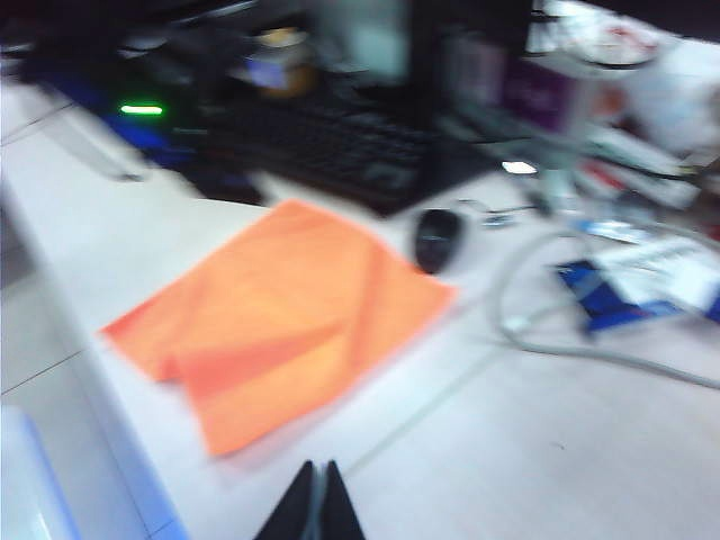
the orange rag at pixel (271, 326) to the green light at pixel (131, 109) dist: 28.4 cm
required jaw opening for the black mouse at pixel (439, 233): 5.2 cm
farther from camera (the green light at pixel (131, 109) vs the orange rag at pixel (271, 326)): the orange rag
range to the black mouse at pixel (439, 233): 60.6 cm
